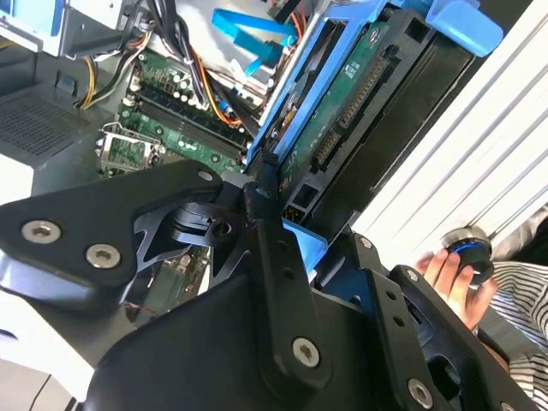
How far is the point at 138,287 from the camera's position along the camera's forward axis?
401mm

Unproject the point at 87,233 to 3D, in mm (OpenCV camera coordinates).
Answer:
(-39, 6, 72)

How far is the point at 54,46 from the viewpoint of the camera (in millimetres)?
233

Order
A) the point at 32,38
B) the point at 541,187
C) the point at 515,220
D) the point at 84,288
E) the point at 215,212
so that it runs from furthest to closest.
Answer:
the point at 515,220 → the point at 541,187 → the point at 32,38 → the point at 215,212 → the point at 84,288

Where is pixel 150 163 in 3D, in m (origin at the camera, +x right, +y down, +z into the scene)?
(-0.156, -0.051, 0.432)

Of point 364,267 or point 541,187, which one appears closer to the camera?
point 364,267

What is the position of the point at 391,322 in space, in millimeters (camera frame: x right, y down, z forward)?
(31, 31, 87)

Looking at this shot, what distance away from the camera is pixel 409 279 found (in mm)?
118

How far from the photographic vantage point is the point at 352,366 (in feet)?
0.251

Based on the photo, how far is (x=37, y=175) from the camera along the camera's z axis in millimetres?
301

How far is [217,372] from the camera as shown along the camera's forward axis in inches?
2.44

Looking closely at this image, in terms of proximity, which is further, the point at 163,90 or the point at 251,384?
the point at 163,90

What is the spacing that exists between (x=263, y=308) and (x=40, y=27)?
0.251 meters

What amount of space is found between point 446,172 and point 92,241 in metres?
0.447

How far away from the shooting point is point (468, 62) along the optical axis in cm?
10.1

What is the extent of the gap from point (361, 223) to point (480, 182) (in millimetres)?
160

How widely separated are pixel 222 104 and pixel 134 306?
24.8cm

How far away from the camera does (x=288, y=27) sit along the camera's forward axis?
0.267 m

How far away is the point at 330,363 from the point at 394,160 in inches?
2.90

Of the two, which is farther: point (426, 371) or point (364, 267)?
point (364, 267)

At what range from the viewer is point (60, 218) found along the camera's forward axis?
72 mm

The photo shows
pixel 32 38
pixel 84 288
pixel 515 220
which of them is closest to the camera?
pixel 84 288

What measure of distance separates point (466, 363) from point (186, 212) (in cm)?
9.1
